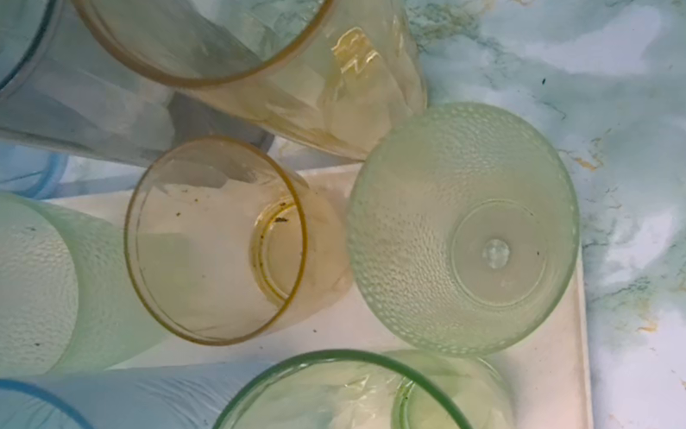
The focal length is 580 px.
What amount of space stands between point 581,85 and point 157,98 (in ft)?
0.589

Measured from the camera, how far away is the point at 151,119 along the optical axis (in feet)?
0.817

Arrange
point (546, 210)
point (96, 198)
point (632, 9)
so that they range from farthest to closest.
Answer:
point (96, 198)
point (632, 9)
point (546, 210)

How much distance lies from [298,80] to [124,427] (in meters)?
0.105

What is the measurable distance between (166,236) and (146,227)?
0.012 meters

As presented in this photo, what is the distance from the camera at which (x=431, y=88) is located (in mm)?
301

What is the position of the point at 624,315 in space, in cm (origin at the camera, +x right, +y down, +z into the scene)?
(13.2, 4.3, 25.1)

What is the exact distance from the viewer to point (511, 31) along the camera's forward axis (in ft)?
0.949

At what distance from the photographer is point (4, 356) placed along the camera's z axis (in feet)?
0.880

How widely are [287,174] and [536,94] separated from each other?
0.127m

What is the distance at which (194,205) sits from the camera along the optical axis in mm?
278

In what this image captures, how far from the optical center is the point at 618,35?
0.882 ft

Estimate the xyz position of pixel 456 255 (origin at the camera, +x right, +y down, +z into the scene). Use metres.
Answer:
(0.037, 0.012, 0.188)

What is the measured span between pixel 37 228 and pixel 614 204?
0.241 m

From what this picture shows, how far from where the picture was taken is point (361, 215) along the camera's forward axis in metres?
0.199

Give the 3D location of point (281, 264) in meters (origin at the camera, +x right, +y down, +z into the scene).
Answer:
(-0.027, 0.025, 0.313)

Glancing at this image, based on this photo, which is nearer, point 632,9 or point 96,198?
point 632,9

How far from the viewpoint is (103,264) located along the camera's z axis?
26.9cm

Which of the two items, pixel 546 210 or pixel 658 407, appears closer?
pixel 546 210

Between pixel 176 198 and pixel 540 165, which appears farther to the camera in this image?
pixel 176 198

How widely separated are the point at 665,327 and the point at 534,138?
0.424 feet

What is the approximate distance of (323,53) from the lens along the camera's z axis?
178 mm

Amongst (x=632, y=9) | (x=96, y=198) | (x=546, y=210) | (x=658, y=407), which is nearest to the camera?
(x=546, y=210)
